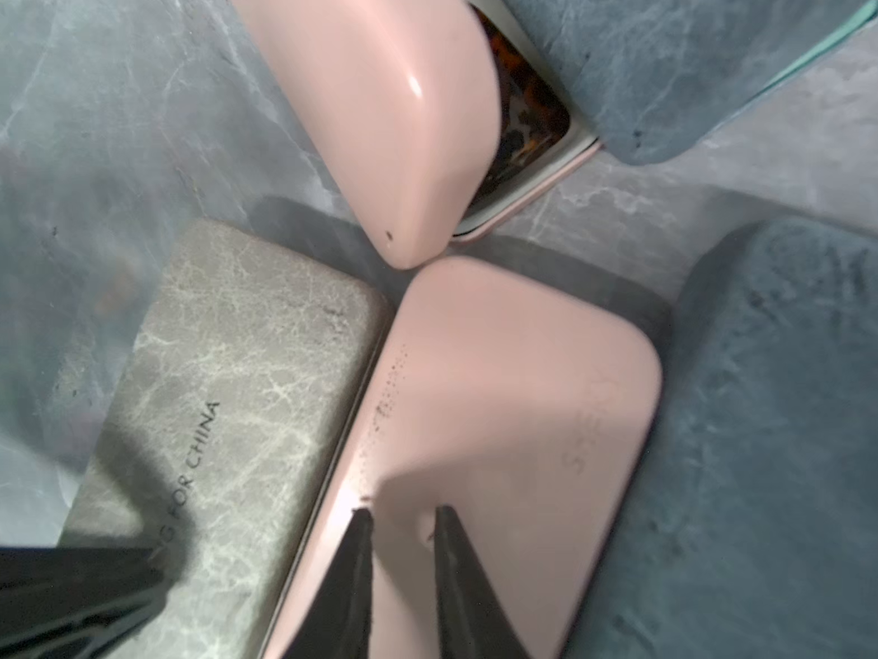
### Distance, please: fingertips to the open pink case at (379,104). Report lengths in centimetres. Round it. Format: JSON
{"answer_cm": 9}

